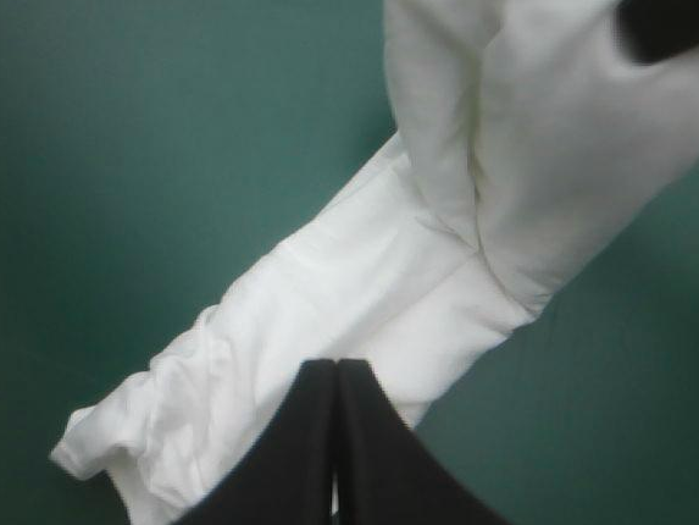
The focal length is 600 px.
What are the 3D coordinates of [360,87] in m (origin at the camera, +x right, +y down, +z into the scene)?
(0.007, -0.110, 0.375)

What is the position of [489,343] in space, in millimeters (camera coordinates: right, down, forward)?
(78, 45, 339)

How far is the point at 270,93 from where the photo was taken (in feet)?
1.22

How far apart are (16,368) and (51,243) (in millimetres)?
73

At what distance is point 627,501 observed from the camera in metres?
0.34

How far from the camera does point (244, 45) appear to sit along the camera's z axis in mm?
377

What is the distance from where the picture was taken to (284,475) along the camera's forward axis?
0.08 meters

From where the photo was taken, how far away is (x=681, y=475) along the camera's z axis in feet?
1.12

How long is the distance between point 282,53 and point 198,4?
0.207 ft

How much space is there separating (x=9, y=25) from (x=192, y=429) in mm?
276

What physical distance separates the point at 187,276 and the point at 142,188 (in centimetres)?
6.1

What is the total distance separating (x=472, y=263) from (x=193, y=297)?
0.16 m

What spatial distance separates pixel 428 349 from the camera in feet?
1.08

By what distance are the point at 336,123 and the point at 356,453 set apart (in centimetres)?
30.8

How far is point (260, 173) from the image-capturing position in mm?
364

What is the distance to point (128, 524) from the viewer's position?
32.7 centimetres

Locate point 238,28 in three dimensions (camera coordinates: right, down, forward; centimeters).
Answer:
(-7.0, -14.9, 37.9)

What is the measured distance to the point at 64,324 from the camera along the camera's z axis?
34.4 centimetres
